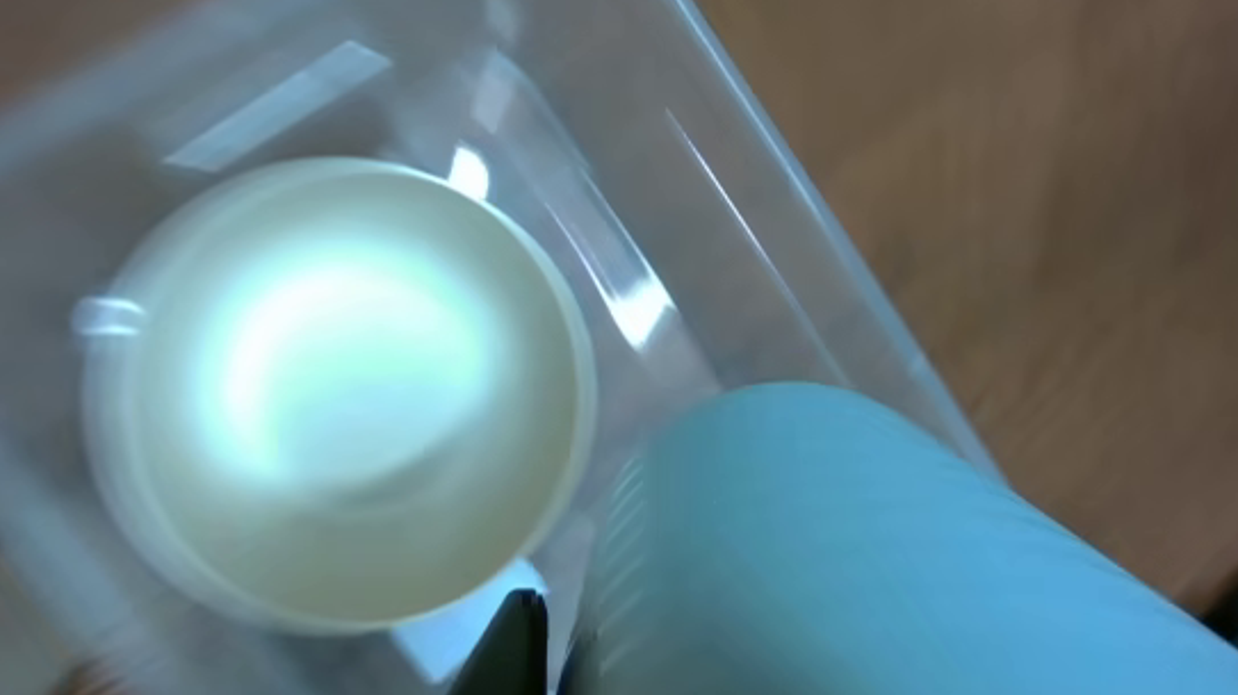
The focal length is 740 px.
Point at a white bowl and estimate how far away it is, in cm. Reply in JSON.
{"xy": [338, 404], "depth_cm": 32.8}
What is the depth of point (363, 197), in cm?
28.8
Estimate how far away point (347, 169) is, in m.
0.274
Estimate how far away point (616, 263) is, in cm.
38.9
